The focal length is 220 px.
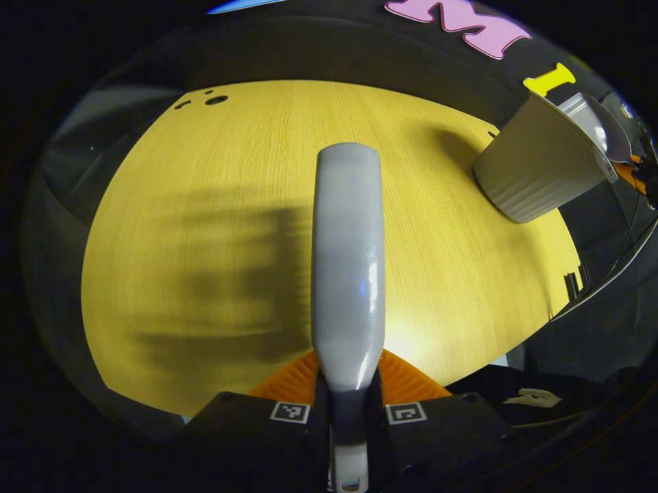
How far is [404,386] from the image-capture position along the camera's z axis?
8.2cm

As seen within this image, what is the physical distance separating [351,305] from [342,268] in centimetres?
2.0

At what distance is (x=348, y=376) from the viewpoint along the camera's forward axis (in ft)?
0.291

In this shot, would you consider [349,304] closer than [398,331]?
Yes

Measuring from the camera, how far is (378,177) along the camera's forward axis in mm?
117

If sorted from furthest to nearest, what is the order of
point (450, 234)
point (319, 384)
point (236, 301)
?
point (450, 234) → point (236, 301) → point (319, 384)

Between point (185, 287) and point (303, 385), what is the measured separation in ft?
0.538

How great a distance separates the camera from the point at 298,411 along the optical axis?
0.062m

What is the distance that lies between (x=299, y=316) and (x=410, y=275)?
5.10 inches

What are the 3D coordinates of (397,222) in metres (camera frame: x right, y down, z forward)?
(0.082, -0.034, 0.255)

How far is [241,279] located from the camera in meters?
0.198

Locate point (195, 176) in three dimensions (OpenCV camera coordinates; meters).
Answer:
(-0.177, -0.103, 0.235)

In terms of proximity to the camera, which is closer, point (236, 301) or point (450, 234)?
point (236, 301)

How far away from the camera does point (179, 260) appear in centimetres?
19.2

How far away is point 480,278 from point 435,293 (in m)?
0.085

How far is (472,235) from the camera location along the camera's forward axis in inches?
10.60

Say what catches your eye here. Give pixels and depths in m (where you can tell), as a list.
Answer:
- yellow wood-grain table (200, 226): 0.210 m
- small broom (349, 260): 0.101 m
- white garbage bin (539, 171)

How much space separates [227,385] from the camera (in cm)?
15.5
